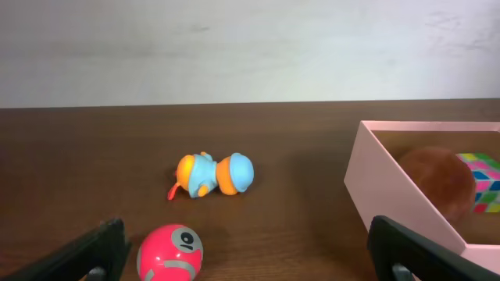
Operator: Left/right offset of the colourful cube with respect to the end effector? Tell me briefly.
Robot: Looks like 30.2 centimeters to the right.
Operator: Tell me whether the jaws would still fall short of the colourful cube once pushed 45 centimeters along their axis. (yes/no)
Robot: No.
